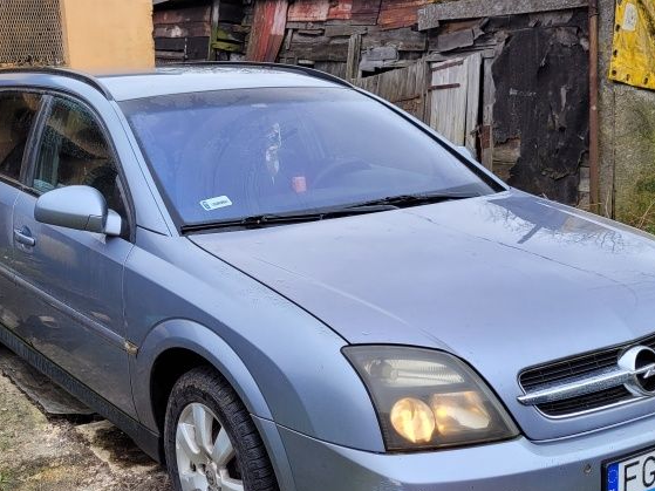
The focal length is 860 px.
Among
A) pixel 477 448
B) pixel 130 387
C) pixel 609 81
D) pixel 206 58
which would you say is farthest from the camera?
pixel 206 58

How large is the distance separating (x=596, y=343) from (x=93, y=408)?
2.08 meters

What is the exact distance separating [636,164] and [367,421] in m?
6.85

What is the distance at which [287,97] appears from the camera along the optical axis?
3.76 meters

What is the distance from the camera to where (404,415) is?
7.07 feet

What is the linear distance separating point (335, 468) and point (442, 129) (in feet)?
26.4

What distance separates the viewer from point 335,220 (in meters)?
3.10

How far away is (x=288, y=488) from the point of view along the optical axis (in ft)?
7.60

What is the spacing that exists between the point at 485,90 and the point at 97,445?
665 cm

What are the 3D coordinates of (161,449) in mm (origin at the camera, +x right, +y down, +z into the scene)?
(-589, 722, 2973)

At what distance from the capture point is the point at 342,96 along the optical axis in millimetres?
3992

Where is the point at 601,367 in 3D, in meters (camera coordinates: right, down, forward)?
(0.73, 0.33, 2.34)

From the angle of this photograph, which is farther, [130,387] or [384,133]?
[384,133]

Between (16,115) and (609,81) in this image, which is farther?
(609,81)

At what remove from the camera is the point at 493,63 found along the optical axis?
9098mm

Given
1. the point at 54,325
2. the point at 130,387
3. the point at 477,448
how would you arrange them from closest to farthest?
the point at 477,448 → the point at 130,387 → the point at 54,325

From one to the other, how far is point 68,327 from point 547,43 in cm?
645

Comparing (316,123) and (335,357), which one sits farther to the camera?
(316,123)

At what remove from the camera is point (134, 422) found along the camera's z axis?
10.3 ft

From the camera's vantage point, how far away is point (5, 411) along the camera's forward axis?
4.17 metres

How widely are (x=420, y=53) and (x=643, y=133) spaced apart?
3163 millimetres

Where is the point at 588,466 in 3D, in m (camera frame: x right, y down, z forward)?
(0.66, 0.57, 2.21)

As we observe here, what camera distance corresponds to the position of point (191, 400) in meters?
2.68
